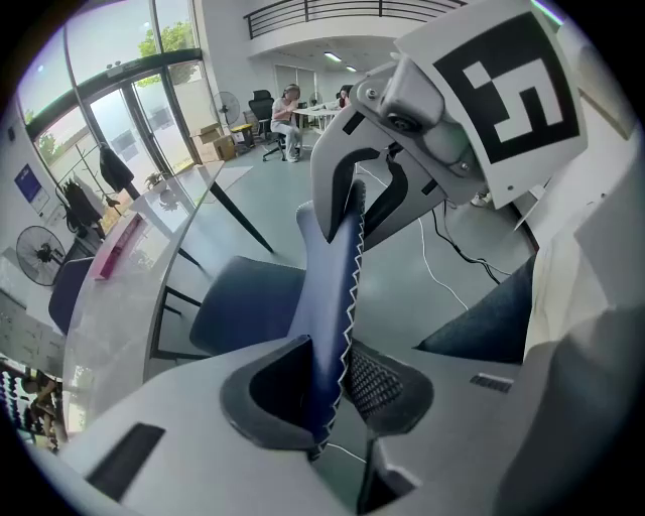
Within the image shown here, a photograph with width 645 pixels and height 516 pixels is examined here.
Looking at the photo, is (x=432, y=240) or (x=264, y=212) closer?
(x=432, y=240)

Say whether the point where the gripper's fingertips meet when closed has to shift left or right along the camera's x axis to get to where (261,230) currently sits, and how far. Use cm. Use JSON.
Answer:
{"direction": "left", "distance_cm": 55.0}

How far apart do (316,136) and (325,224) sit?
162.35 inches

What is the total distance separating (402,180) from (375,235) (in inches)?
2.04

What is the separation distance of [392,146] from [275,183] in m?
1.97

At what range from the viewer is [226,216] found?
1444 millimetres

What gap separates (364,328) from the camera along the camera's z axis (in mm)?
822

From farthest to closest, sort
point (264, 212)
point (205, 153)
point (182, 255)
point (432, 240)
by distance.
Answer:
point (205, 153) → point (264, 212) → point (432, 240) → point (182, 255)

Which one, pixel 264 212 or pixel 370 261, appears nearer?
pixel 370 261

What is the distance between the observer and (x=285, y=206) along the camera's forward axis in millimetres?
1460

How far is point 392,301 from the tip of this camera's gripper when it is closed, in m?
0.91

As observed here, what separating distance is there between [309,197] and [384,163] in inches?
59.20

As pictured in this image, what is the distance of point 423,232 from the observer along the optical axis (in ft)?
3.96

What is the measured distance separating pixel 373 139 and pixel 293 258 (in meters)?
1.04

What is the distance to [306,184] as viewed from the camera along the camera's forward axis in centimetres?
167.8

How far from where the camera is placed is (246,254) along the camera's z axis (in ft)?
3.76

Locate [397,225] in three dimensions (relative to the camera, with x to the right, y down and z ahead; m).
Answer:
(0.063, -0.031, 0.118)

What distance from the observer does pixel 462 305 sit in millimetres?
825

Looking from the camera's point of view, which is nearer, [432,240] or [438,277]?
[438,277]

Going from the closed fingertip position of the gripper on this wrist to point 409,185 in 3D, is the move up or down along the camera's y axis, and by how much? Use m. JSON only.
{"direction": "up", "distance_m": 0.114}

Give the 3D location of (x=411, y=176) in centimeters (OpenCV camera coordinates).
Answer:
(7.0, -6.8, 10.1)

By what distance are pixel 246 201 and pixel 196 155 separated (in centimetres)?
280.7

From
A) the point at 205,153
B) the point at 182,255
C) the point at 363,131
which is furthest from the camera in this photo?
the point at 205,153

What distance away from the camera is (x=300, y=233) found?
1.24 meters

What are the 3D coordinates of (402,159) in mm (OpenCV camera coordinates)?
(63, -81, 99)

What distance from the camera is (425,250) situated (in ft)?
3.59

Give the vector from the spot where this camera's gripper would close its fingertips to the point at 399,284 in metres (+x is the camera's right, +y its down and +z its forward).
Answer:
(0.507, 0.096, 0.843)
